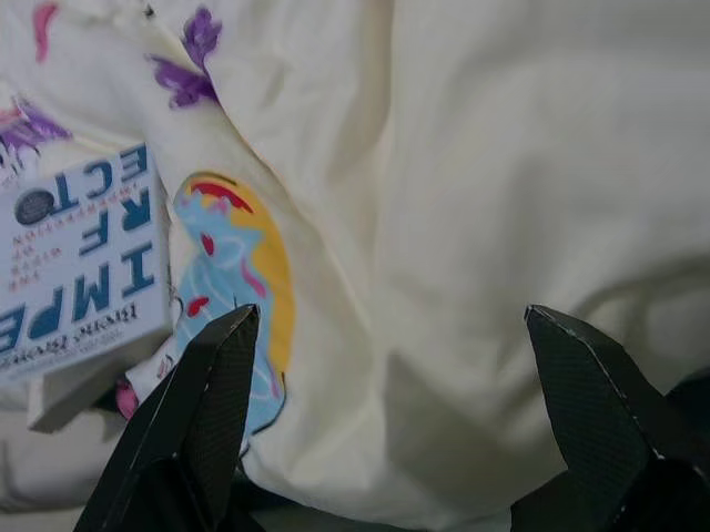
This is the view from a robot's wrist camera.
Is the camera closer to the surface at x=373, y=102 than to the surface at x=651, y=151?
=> no
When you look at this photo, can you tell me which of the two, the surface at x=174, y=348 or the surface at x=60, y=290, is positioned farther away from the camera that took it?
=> surface at x=60, y=290
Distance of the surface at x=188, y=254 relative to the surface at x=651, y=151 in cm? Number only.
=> 26.0
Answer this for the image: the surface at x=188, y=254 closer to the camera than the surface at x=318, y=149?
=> no
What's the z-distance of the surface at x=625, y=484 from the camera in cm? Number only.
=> 7.0
